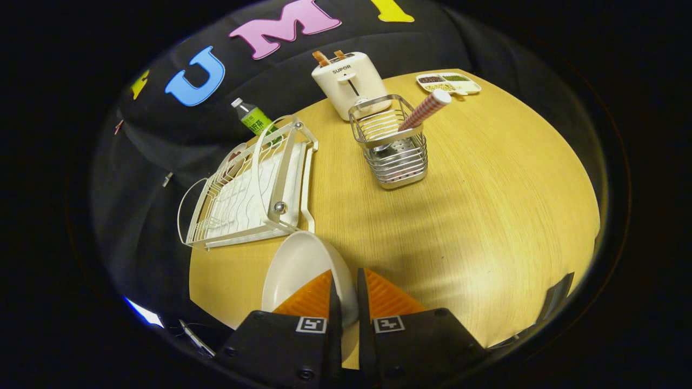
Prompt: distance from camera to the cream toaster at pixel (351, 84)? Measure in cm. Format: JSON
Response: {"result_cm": 25.2}

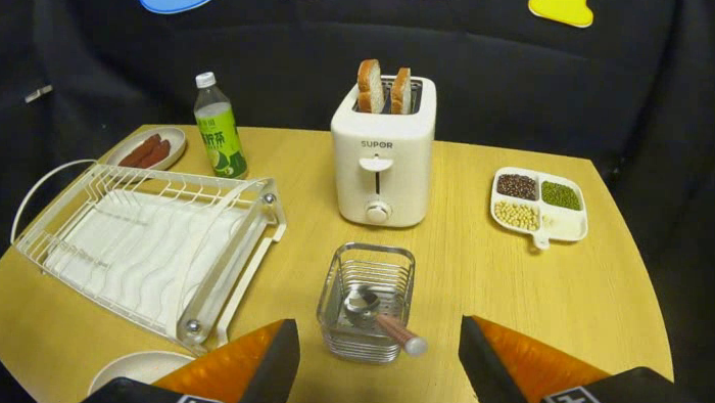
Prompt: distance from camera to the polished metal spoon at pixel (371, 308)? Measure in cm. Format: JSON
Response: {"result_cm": 31.4}

